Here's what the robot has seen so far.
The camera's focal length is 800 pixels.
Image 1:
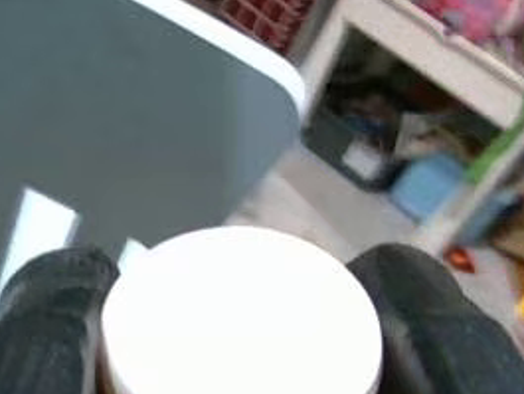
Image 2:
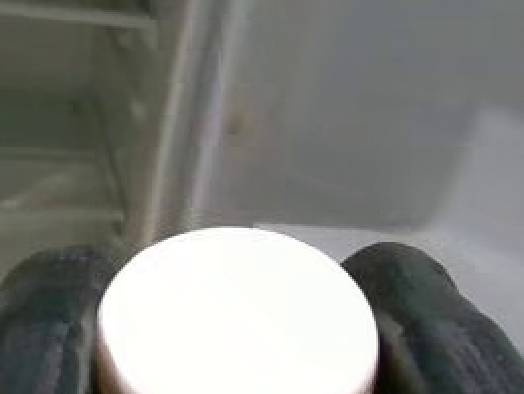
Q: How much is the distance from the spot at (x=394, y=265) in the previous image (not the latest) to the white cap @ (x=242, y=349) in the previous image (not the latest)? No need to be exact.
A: About 23 mm, straight-line.
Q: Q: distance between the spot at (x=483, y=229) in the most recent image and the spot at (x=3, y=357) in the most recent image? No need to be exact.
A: It comes to 410 mm.
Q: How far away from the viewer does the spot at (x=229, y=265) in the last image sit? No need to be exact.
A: About 83 mm from the camera.
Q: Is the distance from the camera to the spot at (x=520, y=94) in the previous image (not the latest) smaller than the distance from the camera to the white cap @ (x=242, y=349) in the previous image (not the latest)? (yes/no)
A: No.
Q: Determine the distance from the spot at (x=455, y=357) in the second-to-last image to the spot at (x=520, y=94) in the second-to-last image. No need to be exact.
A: I get 1466 mm.
